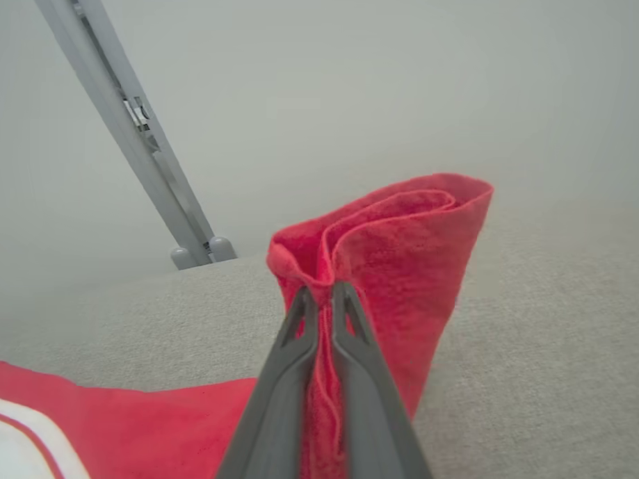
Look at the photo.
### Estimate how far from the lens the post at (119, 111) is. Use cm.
52.0 cm

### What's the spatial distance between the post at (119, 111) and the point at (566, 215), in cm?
58.8 cm

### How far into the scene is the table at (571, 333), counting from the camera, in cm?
20.6 cm

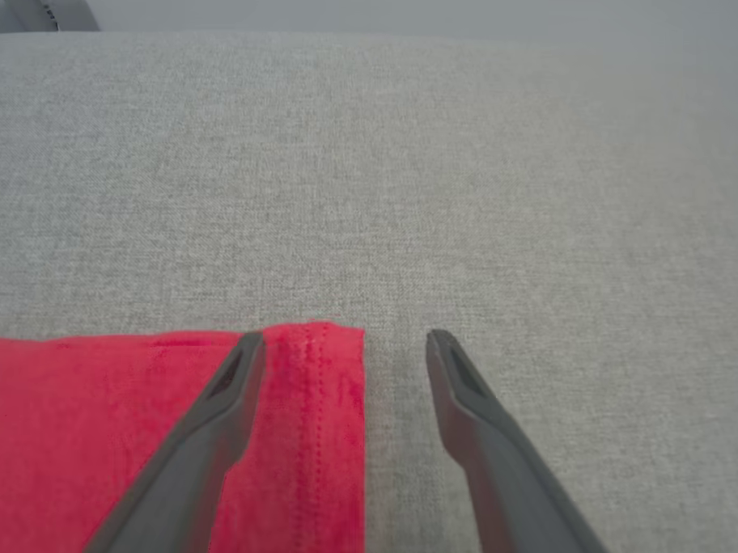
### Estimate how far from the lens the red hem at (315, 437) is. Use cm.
10.3 cm

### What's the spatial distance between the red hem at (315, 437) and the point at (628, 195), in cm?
15.2 cm

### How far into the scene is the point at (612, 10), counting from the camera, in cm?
43.1 cm

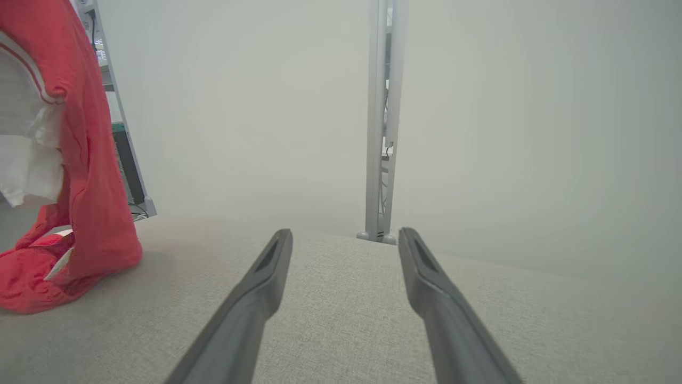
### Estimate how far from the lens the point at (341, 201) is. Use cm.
75.7 cm

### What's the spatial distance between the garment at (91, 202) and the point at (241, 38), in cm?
63.3 cm

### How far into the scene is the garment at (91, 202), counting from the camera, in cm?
26.2 cm

